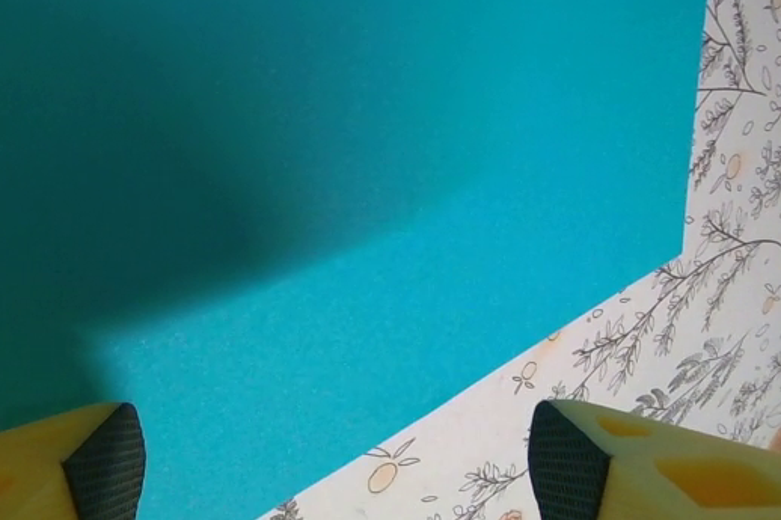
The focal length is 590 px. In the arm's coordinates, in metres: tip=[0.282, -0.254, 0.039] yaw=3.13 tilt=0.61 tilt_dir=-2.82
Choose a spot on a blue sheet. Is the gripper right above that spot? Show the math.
Blue sheet: pixel (257, 143)
Spot straight below the gripper: (265, 365)
Offset right in the picture: about 0.000 m
Offset up in the picture: about 0.043 m
Picture right, in the arm's axes = (cos(yaw), sin(yaw)) = (cos(3.13), sin(3.13)) = (-1.000, 0.012)
Picture up, in the arm's axes = (-sin(yaw), cos(yaw)) = (-0.012, -1.000)
Move = offset right * picture right + offset up * picture up = 0.000 * (-1.000, 0.012) + 0.043 * (-0.012, -1.000) = (-0.001, -0.043) m
Target = tip + move = (0.282, -0.254) + (-0.001, -0.043) = (0.281, -0.297) m
Distance to move = sqrt((-0.001)^2 + (-0.043)^2) = 0.043 m
Lined up (within 0.02 m)? 0.043 >= 0.02, so no
